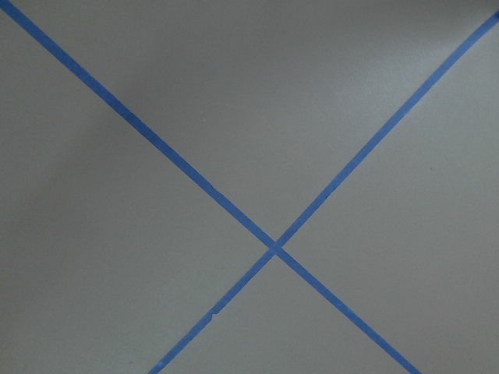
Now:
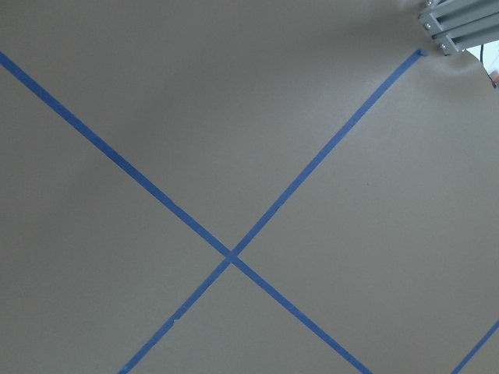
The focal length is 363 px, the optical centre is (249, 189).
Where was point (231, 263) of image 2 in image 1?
[275, 255]
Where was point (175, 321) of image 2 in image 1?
[214, 316]
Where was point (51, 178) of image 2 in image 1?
[82, 158]
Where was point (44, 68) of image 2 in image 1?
[74, 36]
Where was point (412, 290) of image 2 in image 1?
[476, 289]
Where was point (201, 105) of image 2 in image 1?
[245, 77]
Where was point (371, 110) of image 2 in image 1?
[439, 83]
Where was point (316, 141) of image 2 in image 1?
[374, 119]
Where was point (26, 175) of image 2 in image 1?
[55, 155]
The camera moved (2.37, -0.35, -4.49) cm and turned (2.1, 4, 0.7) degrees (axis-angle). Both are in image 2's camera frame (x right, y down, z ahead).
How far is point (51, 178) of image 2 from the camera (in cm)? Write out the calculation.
Same point in image 1: (82, 158)
Lens distortion: small
Corrected for the turn = (82, 158) rotated by (-2.1, -4, -0.7) degrees = (50, 173)
Parallax in y = 173 − 178 = -5 px, too small to triangulate
Depth by eye ≈ 38.8 cm
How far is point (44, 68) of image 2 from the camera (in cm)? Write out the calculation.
Same point in image 1: (74, 36)
Lens distortion: small
Corrected for the turn = (74, 36) rotated by (-2.1, -4, -0.7) degrees = (43, 48)
Parallax in y = 48 − 68 = -20 px
Pixels from centre = 48 − 189 = -141 px
Depth = (focal length × move down − pixels from centre × move ahead) / parallax = (363 × (-0.35) − (-141) × (-4.49)) / (-20) = (-127.05 − 633.09) / (-20) = -760.14 / (-20) = 38.0 cm
